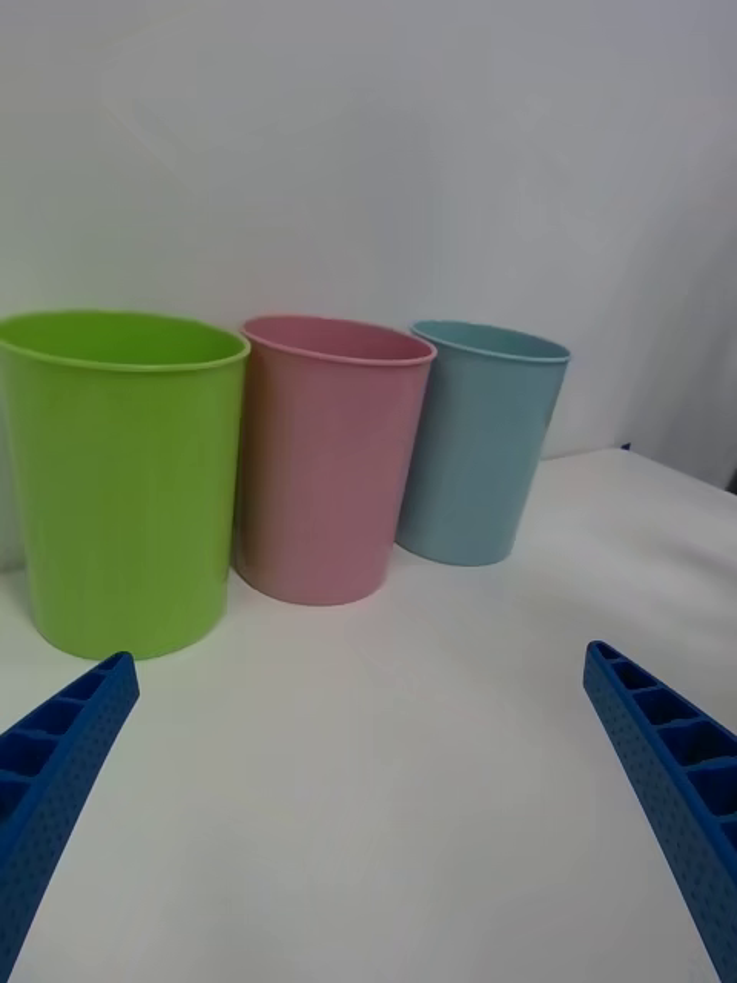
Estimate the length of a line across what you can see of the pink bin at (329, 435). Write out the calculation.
Physical span ≈ 27.0 cm
Opposite edges: (330, 605), (339, 321)
Apparent span = √((339 - 330)² + (605 - 321)²) = 284 px
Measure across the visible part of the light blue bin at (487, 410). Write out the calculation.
Physical span ≈ 26.7 cm
Opposite edges: (473, 564), (492, 328)
Apparent span = √((492 - 473)² + (564 - 328)²) = 237 px
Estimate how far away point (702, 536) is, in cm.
78.6
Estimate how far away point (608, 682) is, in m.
0.138
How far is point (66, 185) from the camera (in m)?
0.445
